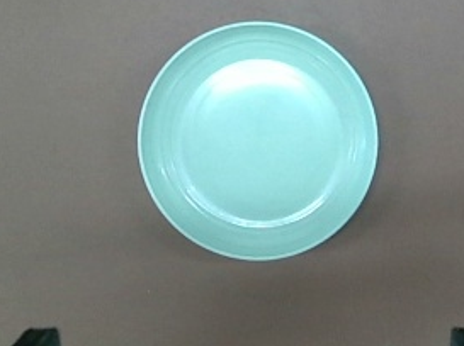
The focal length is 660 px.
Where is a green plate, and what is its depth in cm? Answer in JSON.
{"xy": [257, 121], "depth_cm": 56.3}
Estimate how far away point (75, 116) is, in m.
0.571
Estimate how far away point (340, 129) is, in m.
0.559
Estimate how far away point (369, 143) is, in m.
0.546
